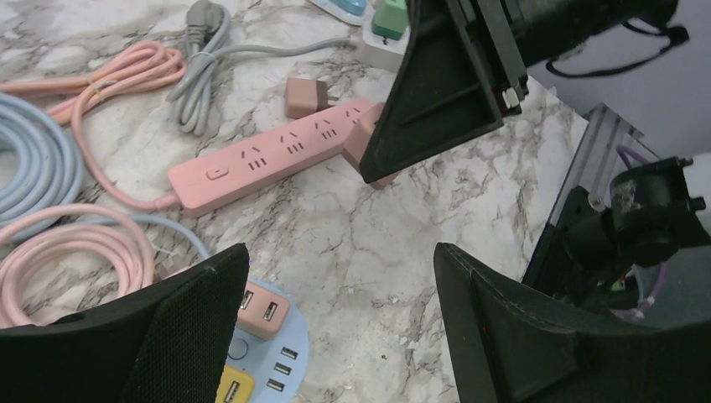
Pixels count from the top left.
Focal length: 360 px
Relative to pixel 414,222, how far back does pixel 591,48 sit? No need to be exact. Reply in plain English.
Something like 167 millimeters.

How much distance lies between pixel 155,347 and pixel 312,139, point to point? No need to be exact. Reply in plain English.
~307 millimeters

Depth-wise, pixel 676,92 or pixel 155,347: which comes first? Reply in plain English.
Looks like pixel 155,347.

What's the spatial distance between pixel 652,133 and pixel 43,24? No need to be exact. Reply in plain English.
Around 846 millimeters.

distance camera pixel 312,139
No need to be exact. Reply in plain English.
Close to 371 millimeters.

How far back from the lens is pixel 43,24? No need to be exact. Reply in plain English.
It's about 359 millimeters away.

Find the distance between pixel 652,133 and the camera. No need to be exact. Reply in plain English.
I'd estimate 603 millimeters.

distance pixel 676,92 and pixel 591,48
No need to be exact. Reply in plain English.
They're about 140 millimeters apart.

